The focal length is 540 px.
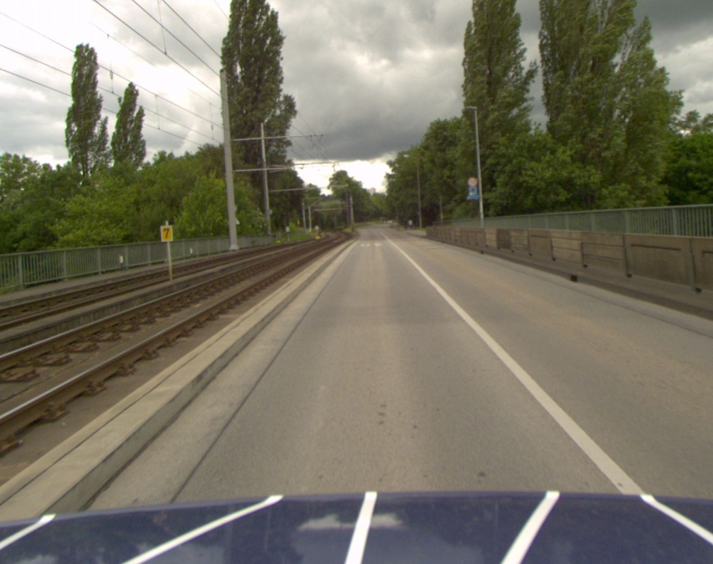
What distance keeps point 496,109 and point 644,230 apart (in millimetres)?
36627

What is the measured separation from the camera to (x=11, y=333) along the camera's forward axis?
9.21 m

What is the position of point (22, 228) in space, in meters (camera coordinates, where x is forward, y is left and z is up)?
(52.04, 31.76, 5.25)

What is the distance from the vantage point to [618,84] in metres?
41.0

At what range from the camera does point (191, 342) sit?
8017 mm

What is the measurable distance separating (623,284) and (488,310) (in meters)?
2.69

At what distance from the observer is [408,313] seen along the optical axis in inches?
362

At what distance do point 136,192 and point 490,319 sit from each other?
162 feet

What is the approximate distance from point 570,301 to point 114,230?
41.8m

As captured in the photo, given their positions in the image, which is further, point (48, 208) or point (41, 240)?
point (41, 240)

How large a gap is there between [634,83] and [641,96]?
3764mm

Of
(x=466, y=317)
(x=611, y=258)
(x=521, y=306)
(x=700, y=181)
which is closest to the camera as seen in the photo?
(x=466, y=317)

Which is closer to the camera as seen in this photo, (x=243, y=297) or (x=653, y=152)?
(x=243, y=297)

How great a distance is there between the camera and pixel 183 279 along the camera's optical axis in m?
17.1

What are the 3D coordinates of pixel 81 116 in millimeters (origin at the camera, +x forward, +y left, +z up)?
(58805, 30279, 18451)

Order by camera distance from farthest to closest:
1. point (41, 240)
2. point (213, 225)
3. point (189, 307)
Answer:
point (41, 240) → point (213, 225) → point (189, 307)

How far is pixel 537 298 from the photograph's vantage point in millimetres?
10072

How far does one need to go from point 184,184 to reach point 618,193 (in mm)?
36274

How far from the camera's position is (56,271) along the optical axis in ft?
53.9

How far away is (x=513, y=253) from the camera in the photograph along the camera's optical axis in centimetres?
1811

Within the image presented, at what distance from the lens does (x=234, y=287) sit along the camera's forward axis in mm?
14500

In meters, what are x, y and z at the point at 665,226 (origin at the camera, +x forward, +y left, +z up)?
(13.14, -7.75, 1.41)

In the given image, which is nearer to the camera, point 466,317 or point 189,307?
point 466,317
